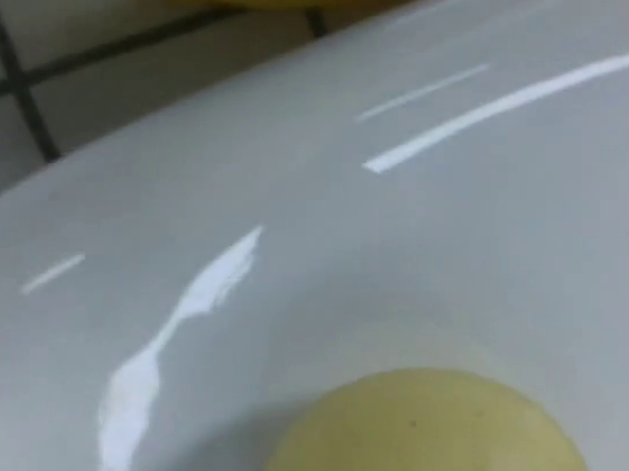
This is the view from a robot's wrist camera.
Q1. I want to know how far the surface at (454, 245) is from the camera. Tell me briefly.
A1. In this image, the depth of the surface at (454, 245) is roughly 17.9 centimeters.

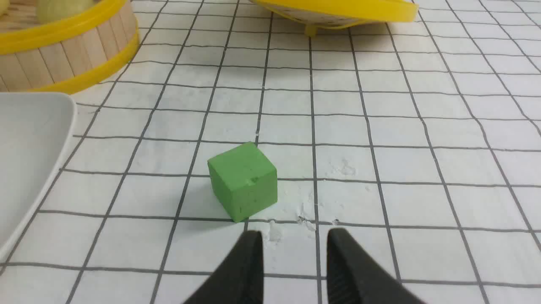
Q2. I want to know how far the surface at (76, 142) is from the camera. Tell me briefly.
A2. In this image, the depth of the surface at (76, 142) is roughly 32.0 centimeters.

